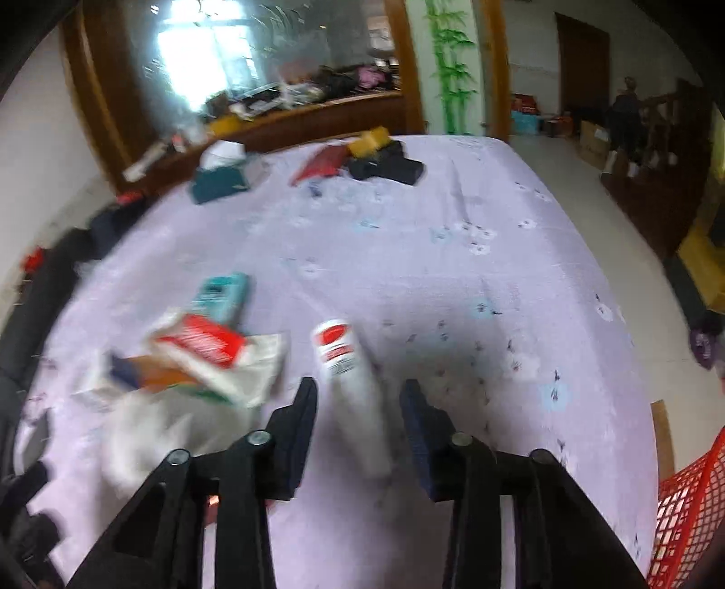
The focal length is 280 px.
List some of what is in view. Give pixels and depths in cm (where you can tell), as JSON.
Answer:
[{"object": "red label", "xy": [332, 335], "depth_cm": 16.9}, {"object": "red mesh basket", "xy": [684, 512]}]

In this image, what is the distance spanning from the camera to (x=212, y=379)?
0.163 metres

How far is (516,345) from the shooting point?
0.546 feet

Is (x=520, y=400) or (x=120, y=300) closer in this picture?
(x=520, y=400)

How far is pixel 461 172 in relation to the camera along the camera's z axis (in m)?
0.342

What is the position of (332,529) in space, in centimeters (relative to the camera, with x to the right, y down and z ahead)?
(-1.3, 11.8, 11.8)

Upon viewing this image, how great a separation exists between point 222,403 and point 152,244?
454 mm

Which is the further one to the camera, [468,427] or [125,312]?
[125,312]

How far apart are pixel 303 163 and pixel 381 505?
1.750 feet

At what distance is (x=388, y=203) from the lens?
1.028ft

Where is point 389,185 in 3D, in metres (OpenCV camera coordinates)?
(0.044, -0.171, 0.346)

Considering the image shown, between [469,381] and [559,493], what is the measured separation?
0.374ft

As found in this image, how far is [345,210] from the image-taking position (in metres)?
0.320

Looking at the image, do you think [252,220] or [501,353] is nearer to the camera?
[501,353]

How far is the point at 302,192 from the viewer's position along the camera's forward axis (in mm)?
383

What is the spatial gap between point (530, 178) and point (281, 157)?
491mm

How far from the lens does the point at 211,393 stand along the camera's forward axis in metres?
0.158

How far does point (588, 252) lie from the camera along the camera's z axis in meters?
0.206
